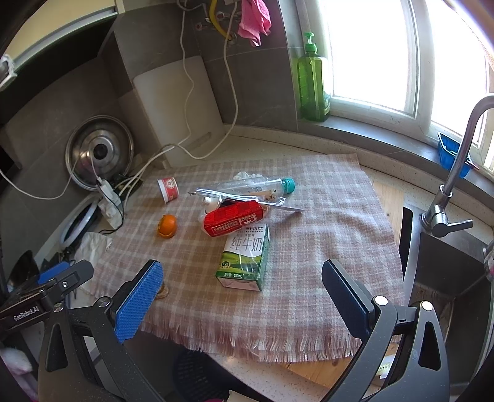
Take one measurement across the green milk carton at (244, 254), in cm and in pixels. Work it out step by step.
Actual span ~ 6.9 cm
Edges: (222, 252), (267, 258)
Apparent span = sqrt((267 - 222)**2 + (258 - 252)**2) = 45 px
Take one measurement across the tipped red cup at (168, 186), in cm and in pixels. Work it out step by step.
Actual span ~ 6.3 cm
Edges: (165, 177), (173, 200)
Apparent span = sqrt((173 - 165)**2 + (200 - 177)**2) = 24 px
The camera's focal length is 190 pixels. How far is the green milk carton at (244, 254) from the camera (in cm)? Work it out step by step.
Distance from the camera = focal length * actual span / apparent span = 190 * 6.9 / 45 = 29.1 cm
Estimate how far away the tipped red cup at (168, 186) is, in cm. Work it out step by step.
Distance from the camera = focal length * actual span / apparent span = 190 * 6.3 / 24 = 49.9 cm
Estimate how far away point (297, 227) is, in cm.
34.1
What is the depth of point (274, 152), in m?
0.582
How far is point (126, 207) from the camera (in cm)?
52.4
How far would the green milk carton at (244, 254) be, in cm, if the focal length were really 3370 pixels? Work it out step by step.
Distance from the camera = focal length * actual span / apparent span = 3370 * 6.9 / 45 = 516.7 cm
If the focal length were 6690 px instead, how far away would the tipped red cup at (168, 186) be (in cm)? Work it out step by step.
Distance from the camera = focal length * actual span / apparent span = 6690 * 6.3 / 24 = 1756.1 cm
